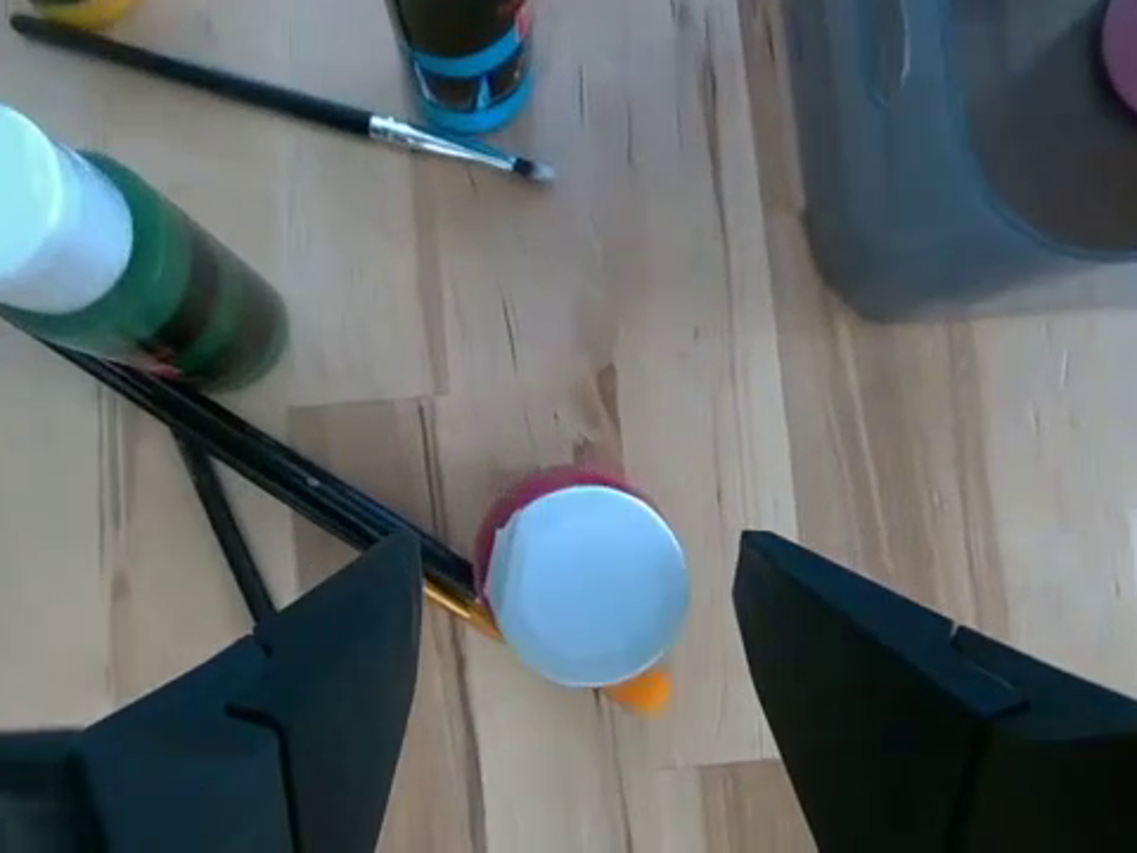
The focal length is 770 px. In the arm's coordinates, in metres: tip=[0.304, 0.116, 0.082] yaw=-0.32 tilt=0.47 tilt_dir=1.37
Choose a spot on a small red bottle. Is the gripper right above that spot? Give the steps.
Small red bottle: pixel (579, 576)
Where the gripper would land: (591, 555)
Offset right in the image ≈ -0.003 m
Offset up in the image ≈ -0.002 m
Image right, in the arm's axes = (cos(yaw), sin(yaw)) = (cos(-0.32), sin(-0.32)) = (0.949, -0.315)
Image up, in the arm's axes = (-sin(yaw), cos(yaw)) = (0.315, 0.949)
Move = offset right × image right + offset up × image up = -0.003 × (0.949, -0.315) + (-0.002) × (0.315, 0.949) = (-0.003, -0.001) m
Goal = tip + move = (0.304, 0.116) + (-0.003, -0.001) = (0.301, 0.115) m
Length of the move = √((-0.003)² + (-0.001)²) = 0.003 m
Lined up (within 0.02 m)? 0.003 < 0.02, so yes
